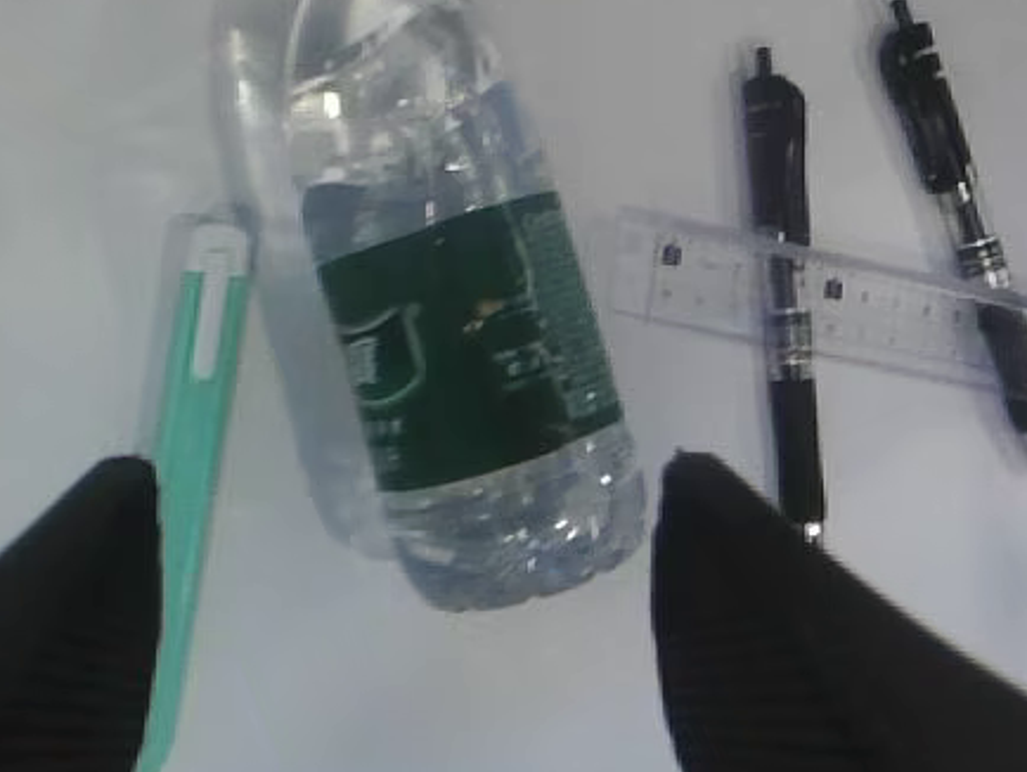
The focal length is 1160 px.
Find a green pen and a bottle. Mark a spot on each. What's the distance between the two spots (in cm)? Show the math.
Green pen: at (216, 268), depth ≈ 27.9 cm
Bottle: at (512, 484), depth ≈ 25.0 cm
Gap across the image ≈ 8.2 cm
Depth gap = 27.9 - 25.0 = 2.9 cm
Total distance = √(gap across the image² + depth gap²) = √(8.2² + 2.9²) = 8.7 cm
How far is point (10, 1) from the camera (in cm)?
28.8
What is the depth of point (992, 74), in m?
0.361
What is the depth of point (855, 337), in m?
0.337
